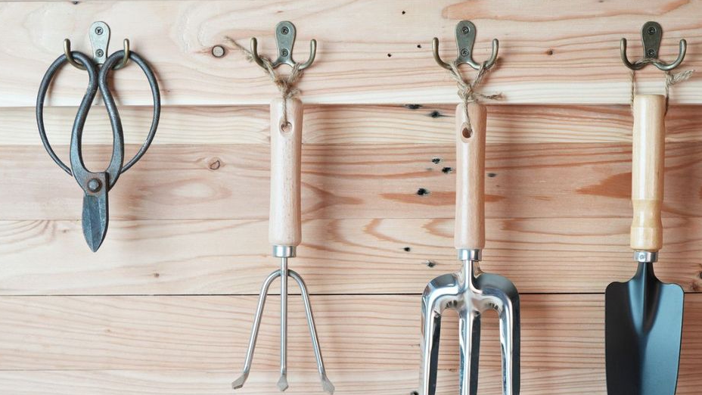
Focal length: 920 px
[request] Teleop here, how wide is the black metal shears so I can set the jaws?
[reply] 9.7 cm
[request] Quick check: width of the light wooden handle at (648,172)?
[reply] 2.6 cm
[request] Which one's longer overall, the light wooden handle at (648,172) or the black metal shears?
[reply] The black metal shears
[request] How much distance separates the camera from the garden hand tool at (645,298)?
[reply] 81.7 cm
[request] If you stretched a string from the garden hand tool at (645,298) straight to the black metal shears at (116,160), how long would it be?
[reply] 47.9 cm
